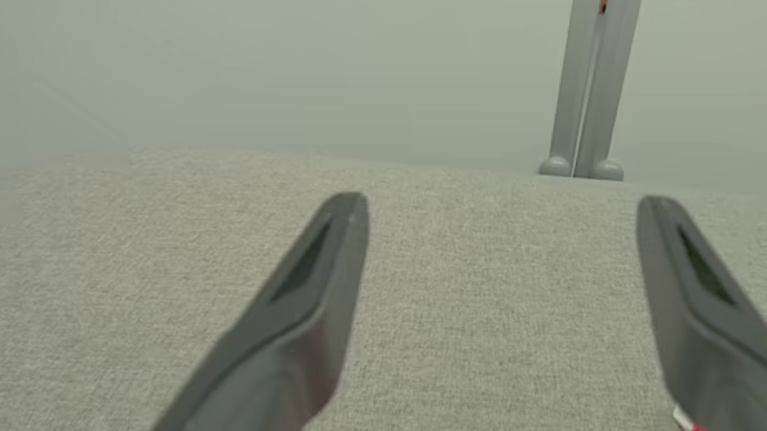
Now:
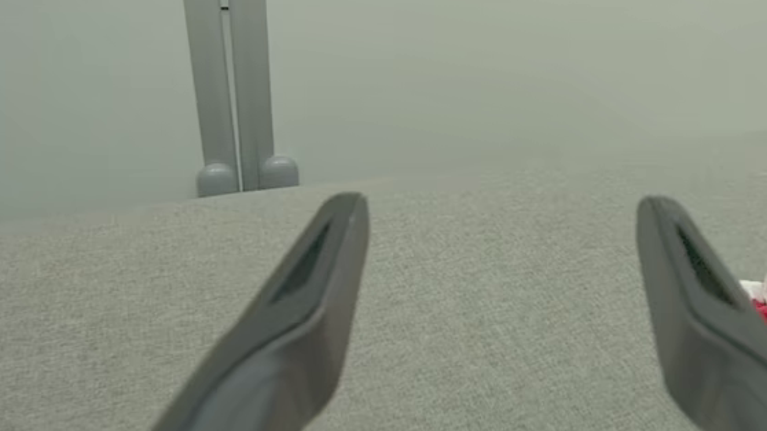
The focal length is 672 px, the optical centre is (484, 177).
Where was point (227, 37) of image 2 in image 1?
[595, 47]
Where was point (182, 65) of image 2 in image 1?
[552, 64]
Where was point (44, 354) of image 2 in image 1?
[518, 264]
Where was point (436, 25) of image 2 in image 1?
out of view
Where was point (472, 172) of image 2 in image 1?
out of view
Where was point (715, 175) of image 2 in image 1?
out of view
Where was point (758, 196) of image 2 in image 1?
out of view
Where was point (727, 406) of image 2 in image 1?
on the gripper
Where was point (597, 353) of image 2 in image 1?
out of view
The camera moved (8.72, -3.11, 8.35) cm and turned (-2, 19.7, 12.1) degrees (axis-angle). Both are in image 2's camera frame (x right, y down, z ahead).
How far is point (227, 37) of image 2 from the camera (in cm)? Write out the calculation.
In image 1: (595, 47)
Lens distortion: small
Corrected for the turn = (595, 47) rotated by (2, -19.7, -12.1) degrees = (330, 25)
Parallax in x = 330 - 227 = 103 px
Pixels from centre = 330 - 484 = -154 px
Depth = (focal length · move right - pixels from centre · move ahead) / parallax = (672 · 8.72 - (-154) · 8.35) / 103 = (5859.84 - (-1285.9)) / 103 = 7145.74 / 103 = 69.4 cm
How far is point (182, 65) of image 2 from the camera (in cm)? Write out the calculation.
In image 1: (552, 64)
Lens distortion: small
Corrected for the turn = (552, 64) rotated by (2, -19.7, -12.1) degrees = (290, 49)
Parallax in x = 290 - 182 = 108 px
Pixels from centre = 290 - 484 = -194 px
Depth = (focal length · move right - pixels from centre · move ahead) / parallax = (672 · 8.72 - (-194) · 8.35) / 108 = (5859.84 - (-1619.9)) / 108 = 7479.74 / 108 = 69.3 cm
